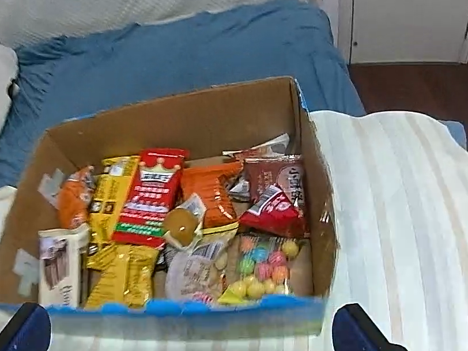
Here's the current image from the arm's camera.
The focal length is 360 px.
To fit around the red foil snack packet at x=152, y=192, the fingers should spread 5.7 cm.
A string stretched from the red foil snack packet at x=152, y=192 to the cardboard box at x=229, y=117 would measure 12.6 cm.
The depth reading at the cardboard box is 40.7 cm.
